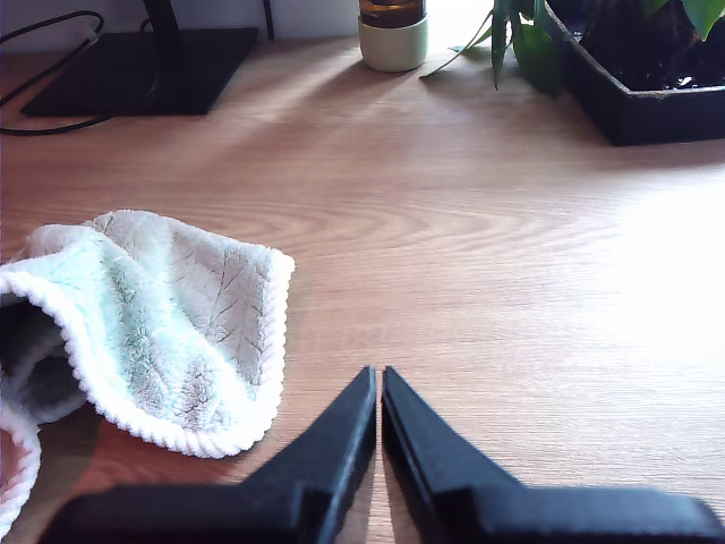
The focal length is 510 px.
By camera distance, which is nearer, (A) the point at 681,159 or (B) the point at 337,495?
(B) the point at 337,495

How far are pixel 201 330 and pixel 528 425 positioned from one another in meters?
0.160

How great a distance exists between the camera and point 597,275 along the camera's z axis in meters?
0.267

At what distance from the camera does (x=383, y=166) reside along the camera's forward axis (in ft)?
1.118

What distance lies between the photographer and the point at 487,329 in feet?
0.808

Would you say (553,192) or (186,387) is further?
(553,192)

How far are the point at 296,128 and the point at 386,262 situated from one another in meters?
0.154

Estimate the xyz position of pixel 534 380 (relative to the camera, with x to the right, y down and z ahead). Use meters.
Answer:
(0.072, 0.047, 0.227)

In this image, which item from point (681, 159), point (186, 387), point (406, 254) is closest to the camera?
point (186, 387)

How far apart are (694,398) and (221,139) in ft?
1.071

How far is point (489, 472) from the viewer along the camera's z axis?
3.19 inches

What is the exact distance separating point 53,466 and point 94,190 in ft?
0.613

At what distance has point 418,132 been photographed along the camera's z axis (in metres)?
0.368

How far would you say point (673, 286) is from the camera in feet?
0.856

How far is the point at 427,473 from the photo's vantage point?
0.081 metres

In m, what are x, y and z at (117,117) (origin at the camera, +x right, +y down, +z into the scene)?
(-0.199, -0.124, 0.405)

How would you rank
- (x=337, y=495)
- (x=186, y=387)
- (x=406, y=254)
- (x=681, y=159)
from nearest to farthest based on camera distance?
1. (x=337, y=495)
2. (x=186, y=387)
3. (x=406, y=254)
4. (x=681, y=159)

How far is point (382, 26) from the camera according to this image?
0.442 metres

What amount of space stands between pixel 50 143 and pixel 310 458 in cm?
39.5

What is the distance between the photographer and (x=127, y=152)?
1.200 feet

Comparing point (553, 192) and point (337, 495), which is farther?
point (553, 192)

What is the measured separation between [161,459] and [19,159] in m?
0.277

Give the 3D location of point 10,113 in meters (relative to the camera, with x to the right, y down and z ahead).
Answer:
(-0.307, -0.137, 0.438)
